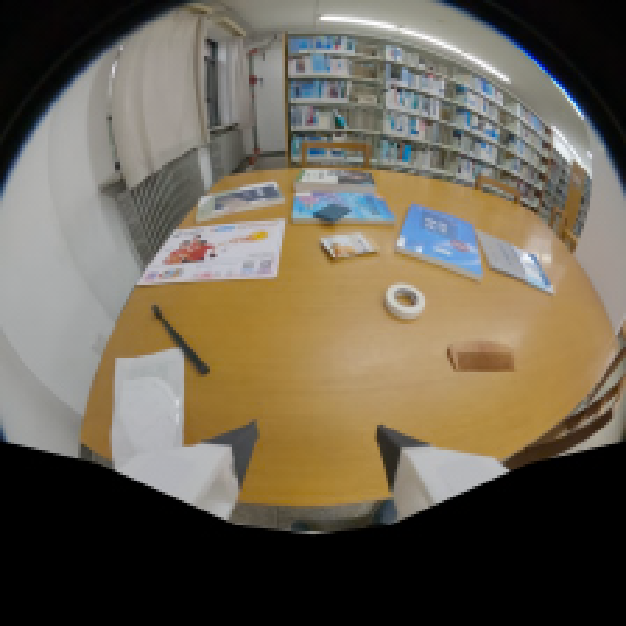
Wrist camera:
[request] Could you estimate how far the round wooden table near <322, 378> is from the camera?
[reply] It's about 295 millimetres away.
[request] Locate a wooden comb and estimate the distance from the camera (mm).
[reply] <482, 359>, 302 millimetres
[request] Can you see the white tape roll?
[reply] yep
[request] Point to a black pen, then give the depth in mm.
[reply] <180, 339>, 328 millimetres
